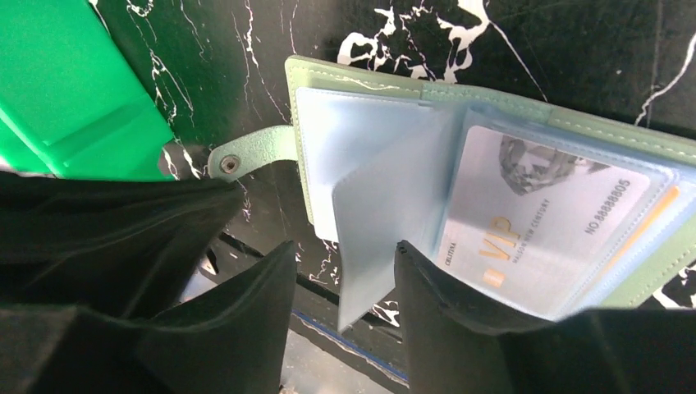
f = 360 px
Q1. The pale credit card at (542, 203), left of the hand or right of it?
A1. right

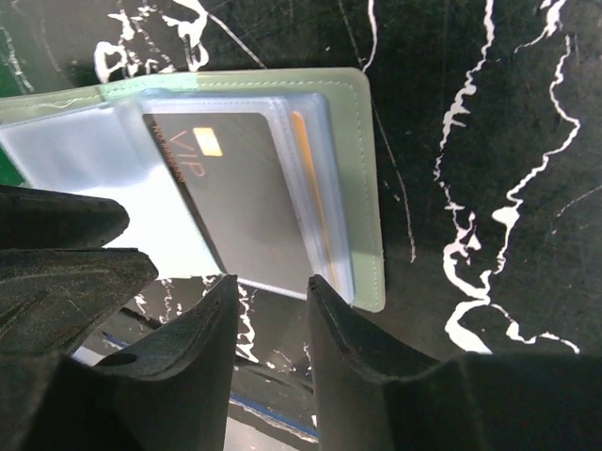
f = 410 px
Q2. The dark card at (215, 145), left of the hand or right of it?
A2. left

